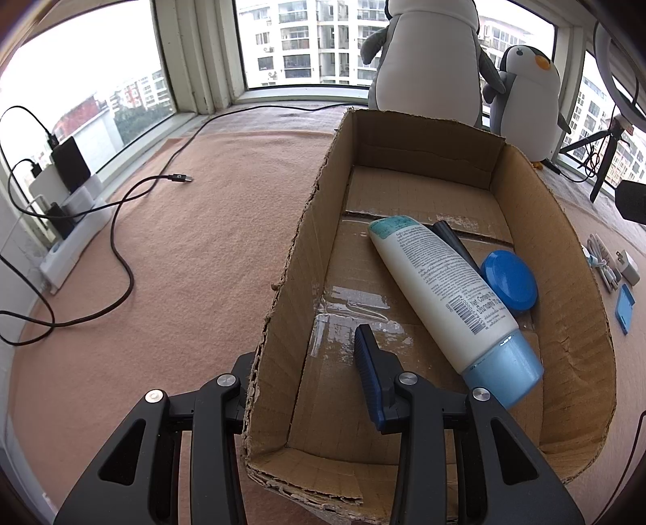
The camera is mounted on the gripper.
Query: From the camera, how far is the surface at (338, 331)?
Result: It's 133 mm away.
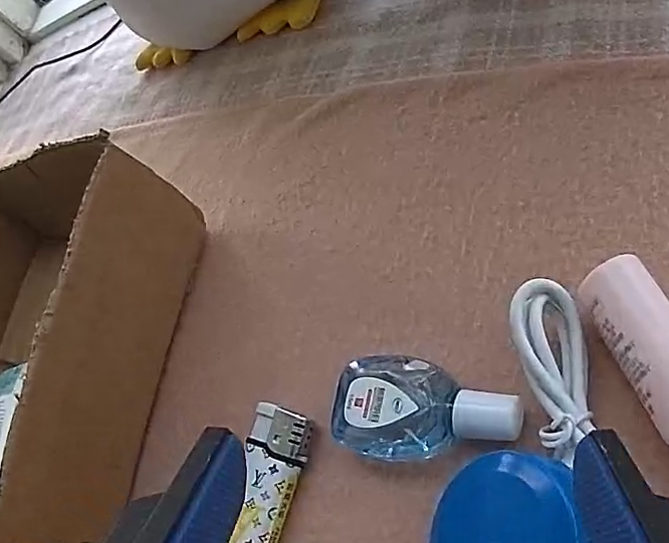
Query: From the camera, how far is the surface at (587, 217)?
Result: It's 180 mm away.
